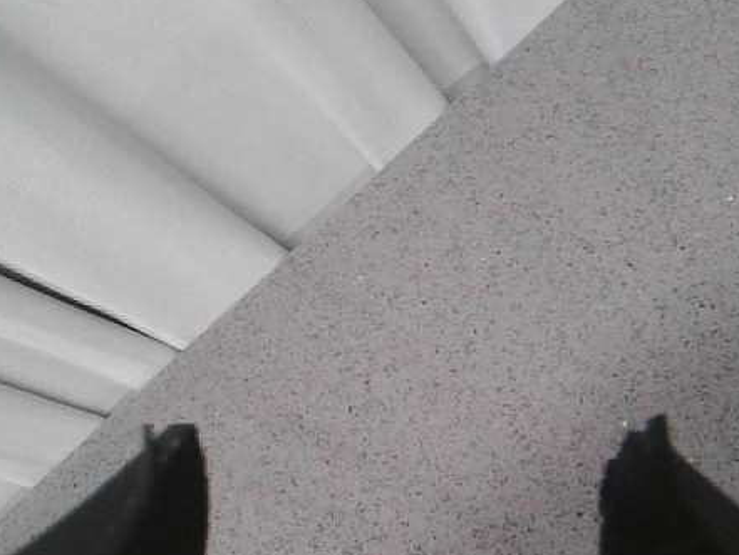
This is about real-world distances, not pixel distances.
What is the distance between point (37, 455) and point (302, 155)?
0.914 feet

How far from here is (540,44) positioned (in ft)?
1.840

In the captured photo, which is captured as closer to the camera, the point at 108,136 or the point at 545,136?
the point at 108,136

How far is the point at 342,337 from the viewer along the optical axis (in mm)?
537

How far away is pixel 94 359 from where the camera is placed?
56.6 cm

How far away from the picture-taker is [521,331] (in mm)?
478

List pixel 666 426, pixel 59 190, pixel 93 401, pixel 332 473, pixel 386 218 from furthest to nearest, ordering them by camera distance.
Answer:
pixel 93 401, pixel 386 218, pixel 332 473, pixel 59 190, pixel 666 426

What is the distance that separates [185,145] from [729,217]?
33.0 centimetres

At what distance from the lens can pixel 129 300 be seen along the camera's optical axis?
545 millimetres

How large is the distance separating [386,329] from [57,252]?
0.200 m

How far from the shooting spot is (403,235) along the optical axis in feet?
1.800

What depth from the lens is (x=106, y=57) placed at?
47.4 cm

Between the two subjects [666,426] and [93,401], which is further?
[93,401]

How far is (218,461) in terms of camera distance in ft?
1.782

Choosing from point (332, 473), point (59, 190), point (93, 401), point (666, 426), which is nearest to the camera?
point (666, 426)

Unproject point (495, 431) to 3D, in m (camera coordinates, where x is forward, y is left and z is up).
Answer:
(0.461, -0.070, -0.086)

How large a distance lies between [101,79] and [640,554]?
44.9 centimetres

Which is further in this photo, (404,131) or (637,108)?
(404,131)

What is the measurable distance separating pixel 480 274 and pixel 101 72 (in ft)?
0.823

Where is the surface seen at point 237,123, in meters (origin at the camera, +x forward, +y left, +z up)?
(0.533, 0.085, 0.099)

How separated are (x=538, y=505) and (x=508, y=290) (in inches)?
4.98

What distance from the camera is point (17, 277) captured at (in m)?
0.508

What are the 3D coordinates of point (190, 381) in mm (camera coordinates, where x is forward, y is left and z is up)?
(584, 124, -72)
